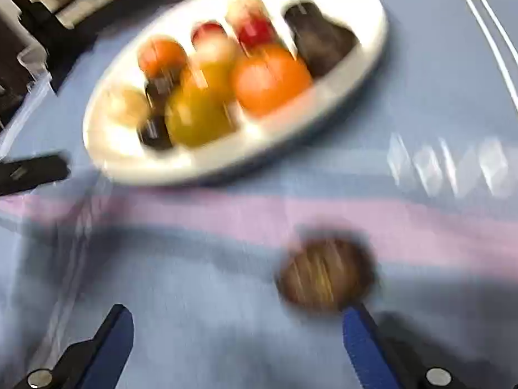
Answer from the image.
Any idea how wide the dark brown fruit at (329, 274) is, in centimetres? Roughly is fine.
4
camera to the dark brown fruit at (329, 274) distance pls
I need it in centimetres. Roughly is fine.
13
